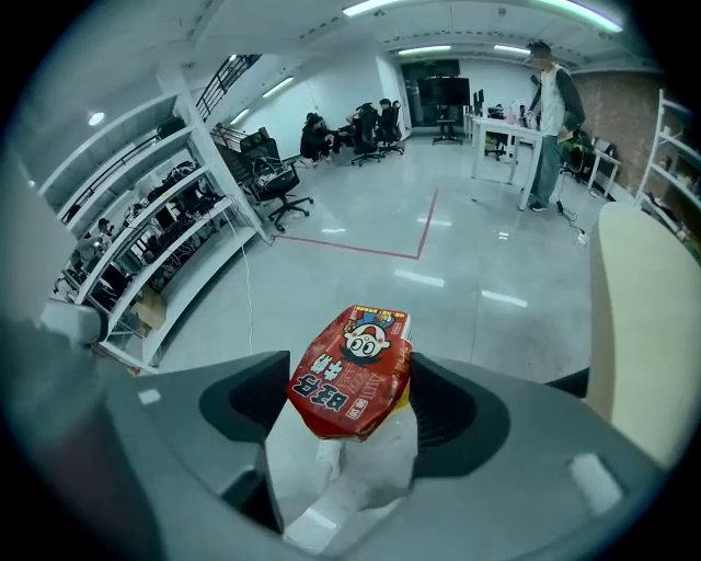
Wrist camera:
Less than 20in between the lens and the spot at pixel x=472, y=289?
A: Yes
B: No
B

Estimate the true distance between the spot at pixel x=477, y=181 and the spot at pixel x=495, y=275.
A: 123in
B: 64in
C: 33in
D: 238in
B

Taking the spot at pixel x=298, y=327 as the closer one, how much farther is the spot at pixel x=477, y=181?
A: 27in
B: 16in
A

Not the pixel distance, the real one: how far is the spot at pixel x=438, y=321 from the spot at pixel x=472, y=289?
A: 12in
B: 2in
C: 5in
D: 25in
A

